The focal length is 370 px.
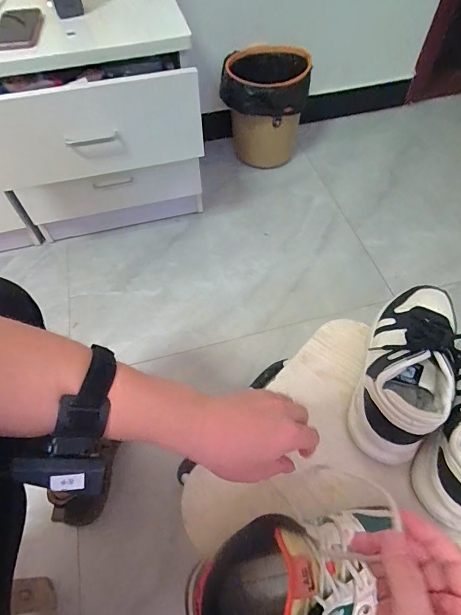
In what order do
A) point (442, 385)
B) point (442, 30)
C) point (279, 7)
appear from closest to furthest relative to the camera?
point (442, 385) < point (279, 7) < point (442, 30)

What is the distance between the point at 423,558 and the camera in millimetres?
269

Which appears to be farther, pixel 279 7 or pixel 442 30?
pixel 442 30

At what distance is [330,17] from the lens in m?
1.077

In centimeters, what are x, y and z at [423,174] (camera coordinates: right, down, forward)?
(68.0, -46.9, 129.7)

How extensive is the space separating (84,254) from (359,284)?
771 mm

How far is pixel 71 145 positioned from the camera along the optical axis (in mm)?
742

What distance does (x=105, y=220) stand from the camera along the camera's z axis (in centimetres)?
107.2

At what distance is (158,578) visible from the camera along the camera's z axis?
65.1 centimetres

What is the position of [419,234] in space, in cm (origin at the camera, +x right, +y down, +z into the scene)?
(54.6, -21.0, 106.6)

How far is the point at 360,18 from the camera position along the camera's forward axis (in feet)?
3.675

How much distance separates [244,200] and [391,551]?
3.400 ft

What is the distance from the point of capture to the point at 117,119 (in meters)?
0.745

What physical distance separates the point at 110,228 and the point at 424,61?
47.82 inches

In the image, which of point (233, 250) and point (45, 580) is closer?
point (45, 580)

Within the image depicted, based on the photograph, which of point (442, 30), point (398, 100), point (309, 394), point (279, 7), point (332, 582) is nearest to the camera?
point (332, 582)

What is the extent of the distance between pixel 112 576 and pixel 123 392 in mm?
554

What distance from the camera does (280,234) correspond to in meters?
1.090

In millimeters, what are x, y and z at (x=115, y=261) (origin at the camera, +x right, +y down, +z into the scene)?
(-331, -132, 1057)

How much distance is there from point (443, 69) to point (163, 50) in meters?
1.139

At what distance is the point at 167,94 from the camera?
72.9 cm

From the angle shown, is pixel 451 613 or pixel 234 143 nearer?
pixel 451 613

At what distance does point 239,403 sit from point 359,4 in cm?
128.7
